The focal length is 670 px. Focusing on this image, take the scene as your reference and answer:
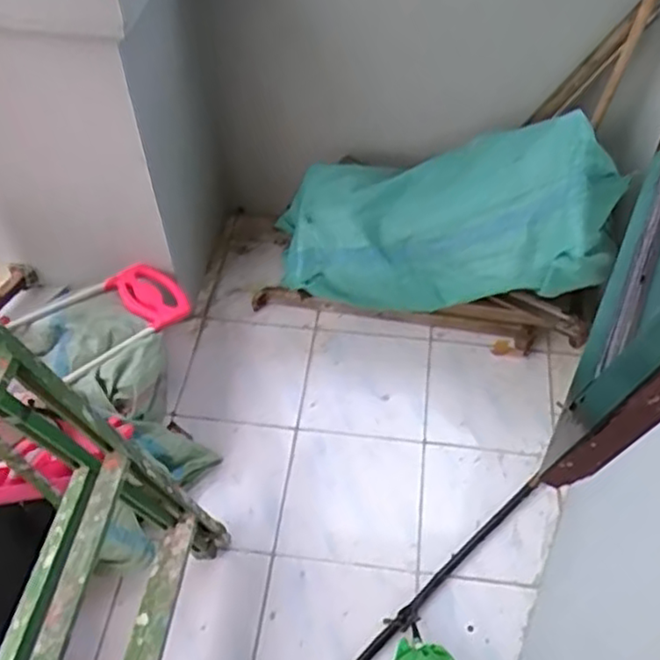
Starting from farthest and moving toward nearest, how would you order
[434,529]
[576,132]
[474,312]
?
1. [474,312]
2. [434,529]
3. [576,132]

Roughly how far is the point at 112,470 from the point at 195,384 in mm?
668

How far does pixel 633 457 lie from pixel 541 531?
0.257 m

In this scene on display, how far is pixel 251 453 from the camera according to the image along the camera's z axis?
5.061 feet

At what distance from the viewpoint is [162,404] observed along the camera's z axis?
5.162 ft

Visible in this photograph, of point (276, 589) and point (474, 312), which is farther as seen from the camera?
point (474, 312)

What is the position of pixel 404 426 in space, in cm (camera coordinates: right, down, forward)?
(17.5, 22.9, 157.4)

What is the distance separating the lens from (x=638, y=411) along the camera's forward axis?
1.320 feet

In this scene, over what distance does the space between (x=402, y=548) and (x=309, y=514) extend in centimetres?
21.5

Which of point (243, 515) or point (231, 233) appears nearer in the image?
point (243, 515)

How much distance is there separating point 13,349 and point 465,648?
1015 mm

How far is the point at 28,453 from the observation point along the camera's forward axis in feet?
3.447

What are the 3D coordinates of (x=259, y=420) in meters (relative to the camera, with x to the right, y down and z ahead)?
(-0.167, 0.215, 1.579)

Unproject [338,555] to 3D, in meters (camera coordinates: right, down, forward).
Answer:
(0.018, 0.479, 1.411)

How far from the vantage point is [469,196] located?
145.3cm

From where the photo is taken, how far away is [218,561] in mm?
1390

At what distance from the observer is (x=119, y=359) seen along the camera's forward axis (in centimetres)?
137.4

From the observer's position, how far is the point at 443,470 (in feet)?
4.950

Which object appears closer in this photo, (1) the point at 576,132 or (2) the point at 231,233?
(1) the point at 576,132

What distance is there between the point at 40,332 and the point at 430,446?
0.902 metres

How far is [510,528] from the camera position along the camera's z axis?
1416 millimetres

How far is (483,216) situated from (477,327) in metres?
0.374

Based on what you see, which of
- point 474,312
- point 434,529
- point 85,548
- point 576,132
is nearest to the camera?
point 85,548
